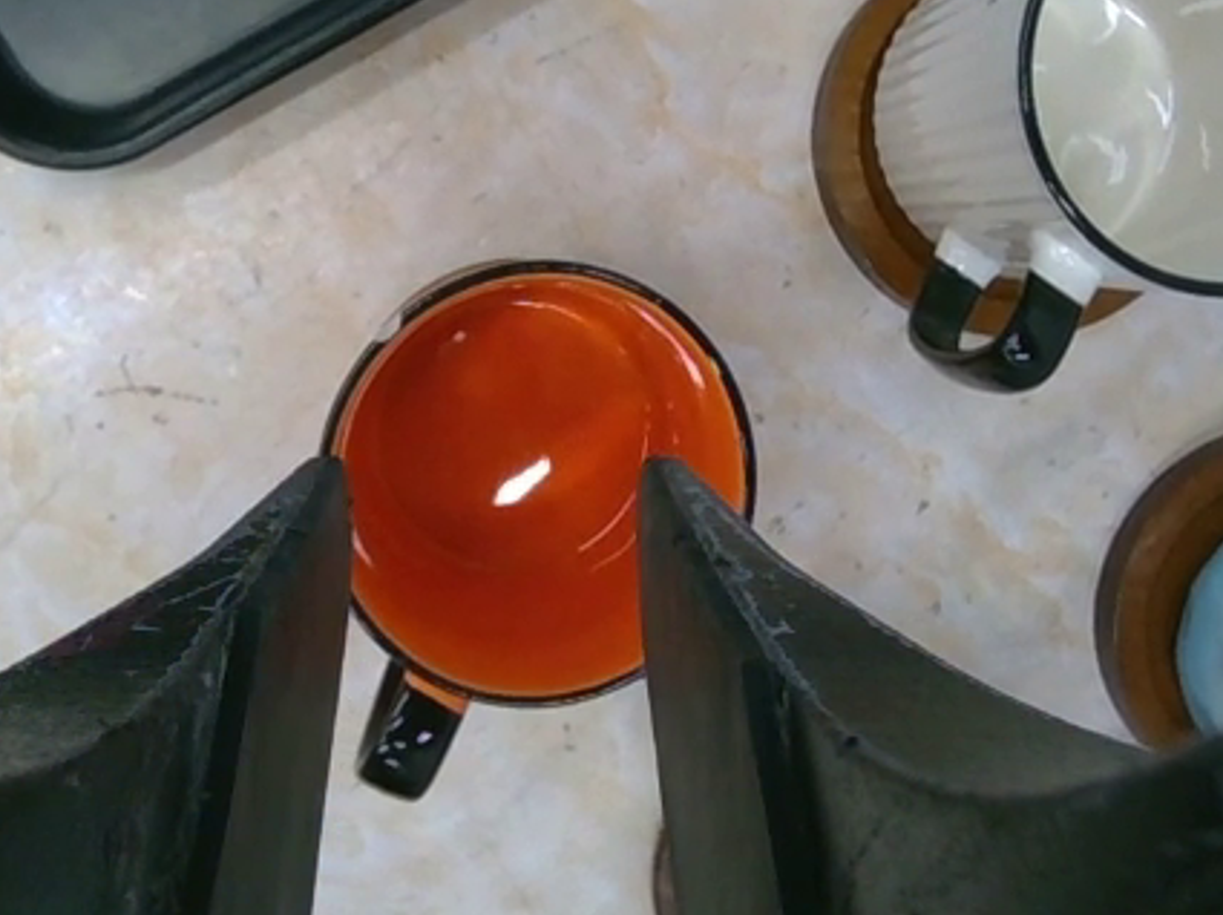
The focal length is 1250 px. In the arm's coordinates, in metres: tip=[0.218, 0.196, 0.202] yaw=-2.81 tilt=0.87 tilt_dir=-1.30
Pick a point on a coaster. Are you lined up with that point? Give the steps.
Coaster: at (847, 145)
Where the gripper would land if it went straight down: (452, 389)
Offset right in the picture ~ 0.105 m
Offset up in the picture ~ 0.064 m
Picture right, in the arm's axes = (cos(yaw), sin(yaw)) = (cos(-2.81), sin(-2.81)) = (-0.946, -0.326)
Picture up, in the arm's axes = (-sin(yaw), cos(yaw)) = (0.326, -0.946)
Move = offset right * picture right + offset up * picture up = 0.105 * (-0.946, -0.326) + 0.064 * (0.326, -0.946) = (-0.078, -0.095) m
New position = tip + move = (0.218, 0.196) + (-0.078, -0.095) = (0.140, 0.101) m
Distance to move = sqrt((-0.078)**2 + (-0.095)**2) = 0.123 m
Lined up (within 0.02 m)? 0.123 >= 0.02, so no
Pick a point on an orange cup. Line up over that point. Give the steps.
Orange cup: at (539, 479)
Where the gripper would land if it went straight down: (452, 389)
Offset right in the picture ~ 0.023 m
Offset up in the picture ~ -0.024 m
Picture right, in the arm's axes = (cos(yaw), sin(yaw)) = (cos(-2.81), sin(-2.81)) = (-0.946, -0.326)
Picture up, in the arm's axes = (-sin(yaw), cos(yaw)) = (0.326, -0.946)
Move = offset right * picture right + offset up * picture up = 0.023 * (-0.946, -0.326) + (-0.024) * (0.326, -0.946) = (-0.030, 0.015) m
New position = tip + move = (0.218, 0.196) + (-0.030, 0.015) = (0.188, 0.211) m
Distance to move = sqrt((-0.030)**2 + 0.015**2) = 0.034 m
Lined up to begin with (within 0.02 m)? 0.034 >= 0.02, so no
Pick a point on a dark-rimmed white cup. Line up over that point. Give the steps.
Dark-rimmed white cup: at (1221, 76)
Where the gripper would land if it went straight down: (452, 389)
Offset right in the picture ~ 0.192 m
Offset up in the picture ~ 0.081 m
Picture right, in the arm's axes = (cos(yaw), sin(yaw)) = (cos(-2.81), sin(-2.81)) = (-0.946, -0.326)
Picture up, in the arm's axes = (-sin(yaw), cos(yaw)) = (0.326, -0.946)
Move = offset right * picture right + offset up * picture up = 0.192 * (-0.946, -0.326) + 0.081 * (0.326, -0.946) = (-0.155, -0.139) m
New position = tip + move = (0.218, 0.196) + (-0.155, -0.139) = (0.063, 0.057) m
Distance to move = sqrt((-0.155)**2 + (-0.139)**2) = 0.208 m
Lined up to begin with (within 0.02 m)? 0.208 >= 0.02, so no
